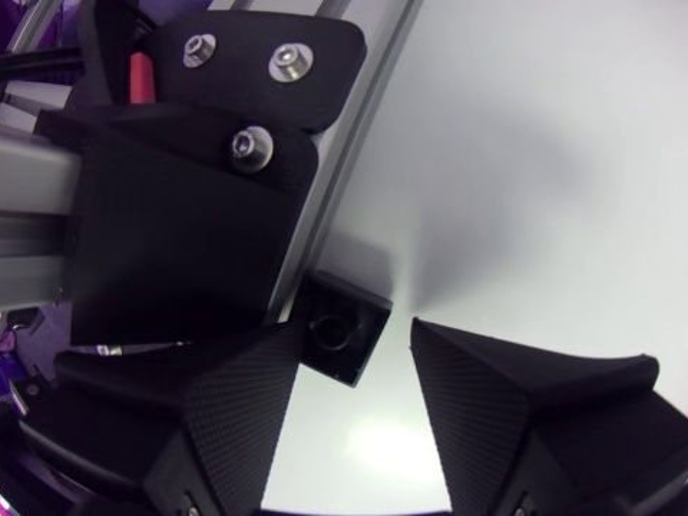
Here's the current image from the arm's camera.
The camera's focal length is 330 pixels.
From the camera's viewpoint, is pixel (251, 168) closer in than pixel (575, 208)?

yes

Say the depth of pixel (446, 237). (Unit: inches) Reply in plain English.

Pixel (446, 237) appears at a camera distance of 4.8 inches.

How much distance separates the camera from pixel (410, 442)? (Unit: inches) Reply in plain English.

The camera is separated from pixel (410, 442) by 5.1 inches.

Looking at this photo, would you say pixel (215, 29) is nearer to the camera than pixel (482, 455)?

no

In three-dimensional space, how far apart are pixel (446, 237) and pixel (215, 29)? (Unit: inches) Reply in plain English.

A straight line from pixel (446, 237) to pixel (215, 29) would be 4.7 inches long.

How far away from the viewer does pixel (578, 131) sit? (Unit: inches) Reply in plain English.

The depth of pixel (578, 131) is 4.3 inches.

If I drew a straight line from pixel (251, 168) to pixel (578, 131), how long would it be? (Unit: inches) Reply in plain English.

Pixel (251, 168) and pixel (578, 131) sit about 5.3 inches from each other.

